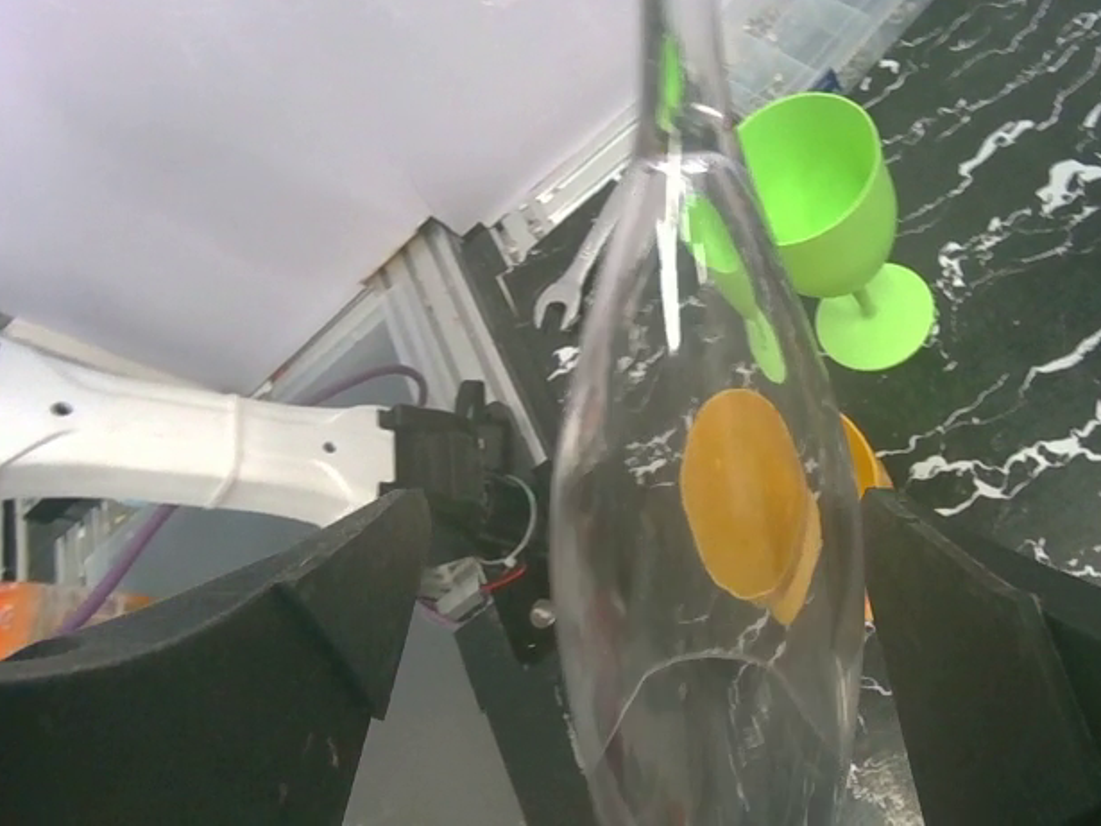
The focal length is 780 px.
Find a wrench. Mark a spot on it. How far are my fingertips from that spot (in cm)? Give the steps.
Where the fingertips would meet: pixel (641, 503), depth: about 14.9 cm
Wrench: pixel (563, 292), depth: about 62.2 cm
Ahead = object depth - fingertip depth = 62.2 - 14.9 = 47.3 cm
Right of the fingertips: about -6.9 cm
Down from the fingertips: about -10.8 cm
Total distance = sqrt(ahead^2 + right^2 + down^2) = sqrt(47.3^2 + (-6.9)^2 + (-10.8)^2) = 49.0 cm
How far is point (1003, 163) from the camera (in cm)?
48.9
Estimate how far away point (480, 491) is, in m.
0.470
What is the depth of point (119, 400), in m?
0.363
